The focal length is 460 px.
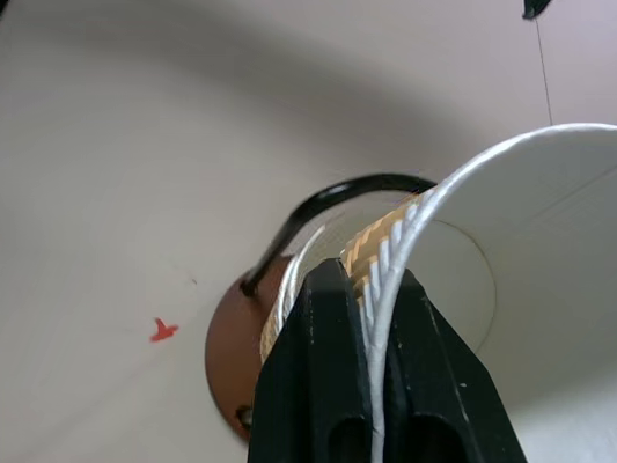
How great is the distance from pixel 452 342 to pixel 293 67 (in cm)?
27.9

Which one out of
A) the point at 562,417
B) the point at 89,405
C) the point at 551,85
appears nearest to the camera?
the point at 562,417

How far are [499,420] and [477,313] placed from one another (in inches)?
3.38

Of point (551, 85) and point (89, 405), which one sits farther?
point (551, 85)

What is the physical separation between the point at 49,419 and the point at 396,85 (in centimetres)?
29.5

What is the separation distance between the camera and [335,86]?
0.317 metres

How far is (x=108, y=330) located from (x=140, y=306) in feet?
0.062

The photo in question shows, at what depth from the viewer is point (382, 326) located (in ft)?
0.215

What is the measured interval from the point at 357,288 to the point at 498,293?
8.2cm

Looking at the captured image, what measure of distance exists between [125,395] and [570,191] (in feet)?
0.675

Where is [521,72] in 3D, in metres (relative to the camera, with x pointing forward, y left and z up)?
(0.386, -0.181, 0.135)

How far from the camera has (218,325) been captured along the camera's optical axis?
0.232m

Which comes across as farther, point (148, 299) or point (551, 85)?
point (551, 85)

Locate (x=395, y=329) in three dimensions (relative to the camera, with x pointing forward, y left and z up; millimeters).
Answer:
(66, -12, -14)

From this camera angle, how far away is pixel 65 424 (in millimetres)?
205

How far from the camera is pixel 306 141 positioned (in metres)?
0.293

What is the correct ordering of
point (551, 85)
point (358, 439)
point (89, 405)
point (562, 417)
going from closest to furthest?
1. point (358, 439)
2. point (562, 417)
3. point (89, 405)
4. point (551, 85)

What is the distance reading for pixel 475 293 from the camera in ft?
0.454

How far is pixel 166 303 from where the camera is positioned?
0.774 ft

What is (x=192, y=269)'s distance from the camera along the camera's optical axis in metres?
0.246

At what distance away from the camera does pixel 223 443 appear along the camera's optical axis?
22.2cm

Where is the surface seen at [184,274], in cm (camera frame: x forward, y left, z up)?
(24.4, 6.6, -2.3)

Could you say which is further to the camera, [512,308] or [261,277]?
[261,277]
